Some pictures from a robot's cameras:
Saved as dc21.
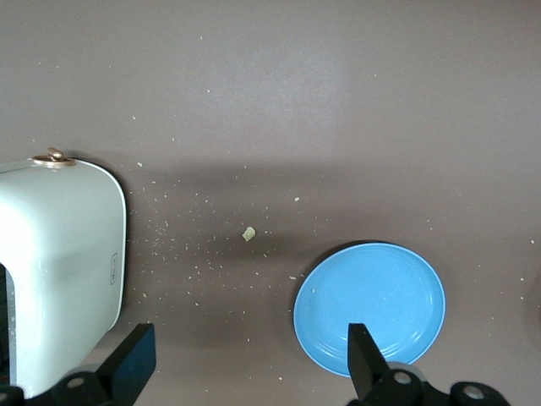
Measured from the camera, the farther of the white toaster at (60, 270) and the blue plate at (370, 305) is the blue plate.
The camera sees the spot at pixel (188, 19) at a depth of 14.1in.
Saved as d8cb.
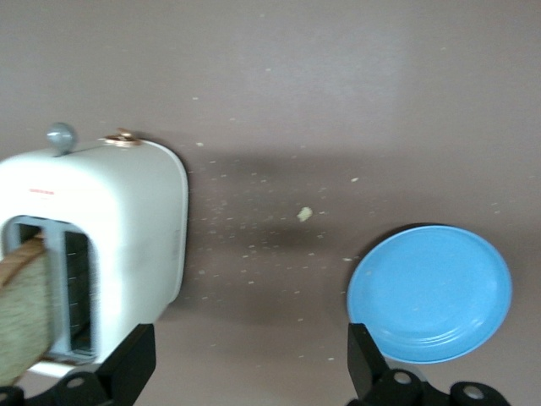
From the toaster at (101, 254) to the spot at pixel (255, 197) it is 7.7in.
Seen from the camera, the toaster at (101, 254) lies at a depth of 10.8in.
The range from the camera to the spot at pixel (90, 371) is 4.5in.
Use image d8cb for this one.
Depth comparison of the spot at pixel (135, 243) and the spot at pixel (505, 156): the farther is the spot at pixel (505, 156).
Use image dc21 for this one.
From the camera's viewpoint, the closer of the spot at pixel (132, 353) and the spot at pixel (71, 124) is the spot at pixel (132, 353).
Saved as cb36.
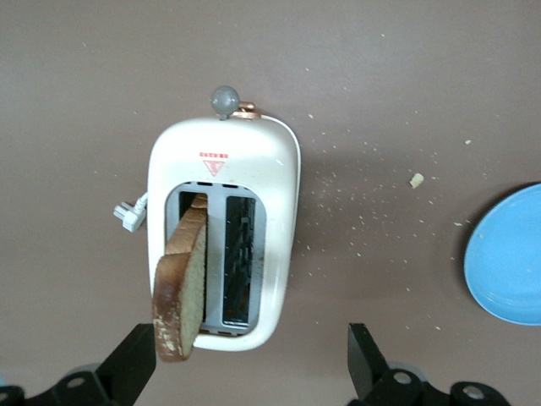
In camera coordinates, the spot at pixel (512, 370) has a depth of 19.0in.
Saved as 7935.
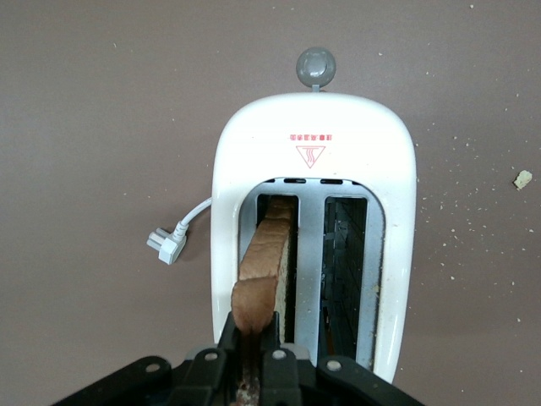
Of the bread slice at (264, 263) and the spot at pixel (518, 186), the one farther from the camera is the spot at pixel (518, 186).
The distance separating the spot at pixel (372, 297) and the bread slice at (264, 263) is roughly 3.3in.
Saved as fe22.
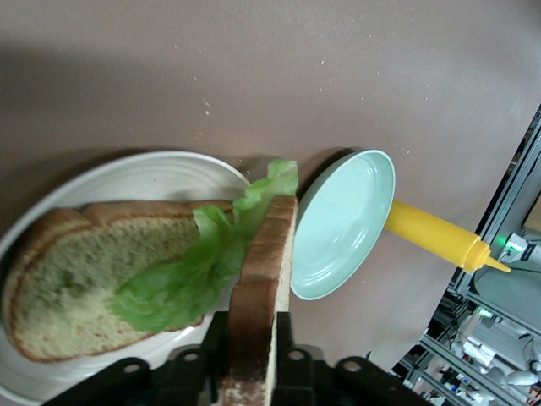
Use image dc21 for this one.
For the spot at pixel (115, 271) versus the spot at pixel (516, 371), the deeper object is the spot at pixel (516, 371).
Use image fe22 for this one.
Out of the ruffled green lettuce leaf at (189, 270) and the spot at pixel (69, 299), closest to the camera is the spot at pixel (69, 299).
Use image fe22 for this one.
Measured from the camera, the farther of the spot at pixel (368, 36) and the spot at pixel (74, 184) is the spot at pixel (368, 36).
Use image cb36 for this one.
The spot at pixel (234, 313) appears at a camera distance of 12.6in.
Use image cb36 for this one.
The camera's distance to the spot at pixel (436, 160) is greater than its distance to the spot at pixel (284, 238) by 4.9in.
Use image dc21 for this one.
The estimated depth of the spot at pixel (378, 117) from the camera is 15.3in.
